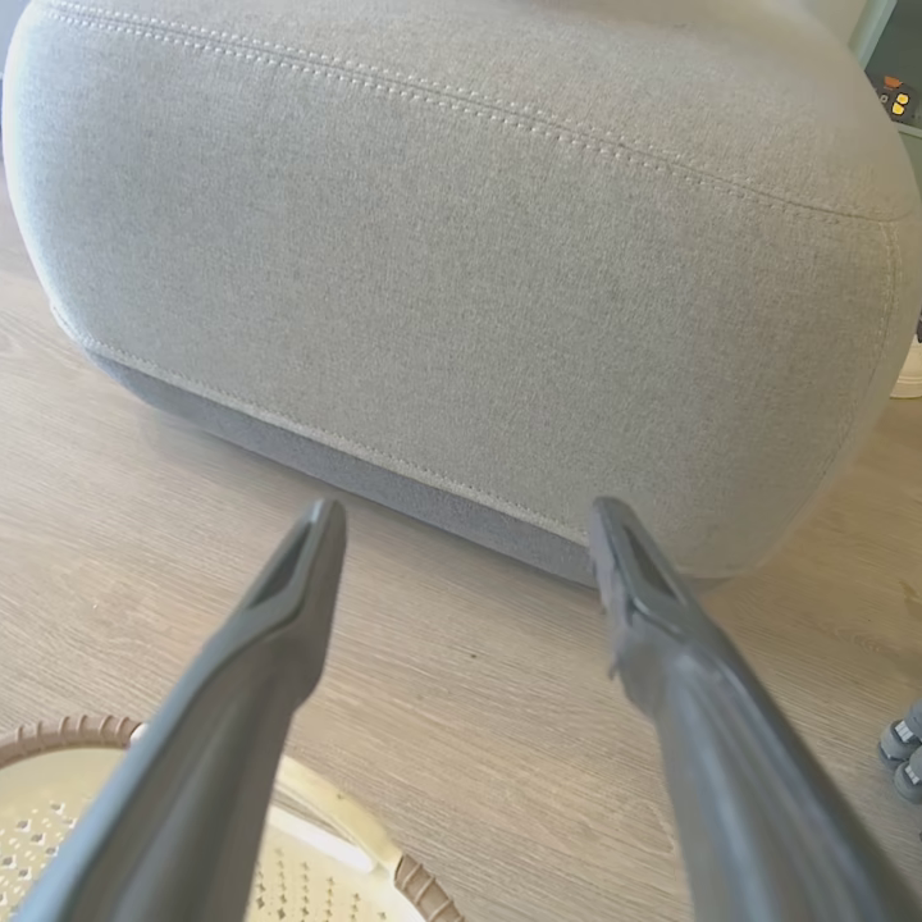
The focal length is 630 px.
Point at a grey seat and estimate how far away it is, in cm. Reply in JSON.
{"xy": [485, 245], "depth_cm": 31.5}
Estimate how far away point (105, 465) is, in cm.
53.4
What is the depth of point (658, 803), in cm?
40.7
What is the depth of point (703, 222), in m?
0.285
